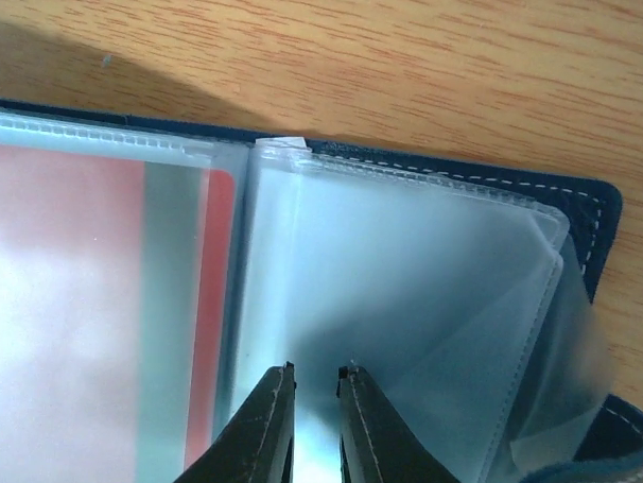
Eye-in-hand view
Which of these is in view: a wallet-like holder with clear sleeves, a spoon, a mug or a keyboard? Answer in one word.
Holder
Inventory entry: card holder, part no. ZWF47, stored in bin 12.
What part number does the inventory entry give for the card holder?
Part no. ZWF47
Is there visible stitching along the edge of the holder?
Yes, there is.
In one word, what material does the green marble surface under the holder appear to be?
Wood
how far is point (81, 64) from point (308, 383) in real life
9.4 cm
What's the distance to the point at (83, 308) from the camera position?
9.2 cm
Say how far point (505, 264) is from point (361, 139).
3.8 cm
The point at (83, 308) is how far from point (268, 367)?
4.4 cm
